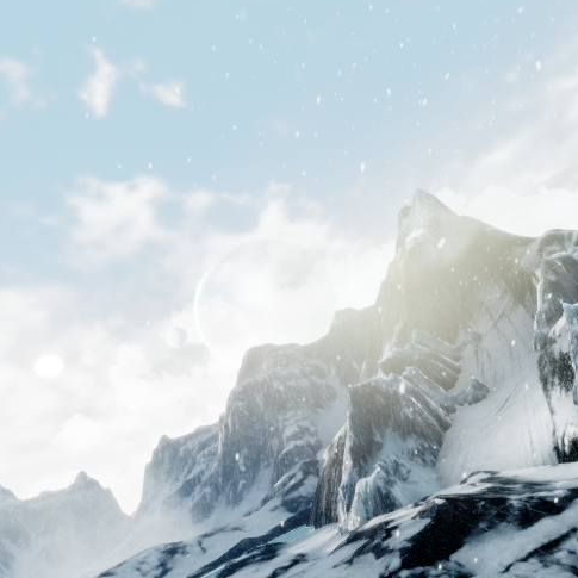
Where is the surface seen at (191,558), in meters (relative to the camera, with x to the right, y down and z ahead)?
(-8.40, 23.75, 34.26)

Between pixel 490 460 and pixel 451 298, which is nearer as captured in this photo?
pixel 490 460

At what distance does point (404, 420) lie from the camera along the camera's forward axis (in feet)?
75.2

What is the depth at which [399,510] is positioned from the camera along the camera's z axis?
15833 millimetres

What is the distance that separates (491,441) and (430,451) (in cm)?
345

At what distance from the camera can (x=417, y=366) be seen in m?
31.4

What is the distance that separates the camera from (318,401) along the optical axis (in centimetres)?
6782

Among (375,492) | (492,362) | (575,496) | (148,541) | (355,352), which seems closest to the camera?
(575,496)

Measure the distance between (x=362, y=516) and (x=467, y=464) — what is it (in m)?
5.84

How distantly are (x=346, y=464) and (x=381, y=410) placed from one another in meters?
4.09

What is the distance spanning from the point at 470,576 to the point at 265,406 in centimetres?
6373

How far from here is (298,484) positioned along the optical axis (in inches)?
1670

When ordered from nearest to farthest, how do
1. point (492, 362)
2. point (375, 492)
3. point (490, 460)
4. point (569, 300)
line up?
1. point (490, 460)
2. point (375, 492)
3. point (569, 300)
4. point (492, 362)

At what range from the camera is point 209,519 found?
59462 mm

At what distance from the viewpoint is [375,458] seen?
2236 cm

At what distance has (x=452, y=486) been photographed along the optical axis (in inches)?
671

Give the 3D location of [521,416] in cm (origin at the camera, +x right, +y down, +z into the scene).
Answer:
(1192, 657, 1835)

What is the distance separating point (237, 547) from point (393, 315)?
26962 mm

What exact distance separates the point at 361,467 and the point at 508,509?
1388 cm

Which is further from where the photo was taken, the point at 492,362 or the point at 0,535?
the point at 0,535

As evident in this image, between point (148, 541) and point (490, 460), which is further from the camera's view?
point (148, 541)

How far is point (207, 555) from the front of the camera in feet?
112

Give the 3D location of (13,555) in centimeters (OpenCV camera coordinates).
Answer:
(-4869, 4793, 7290)
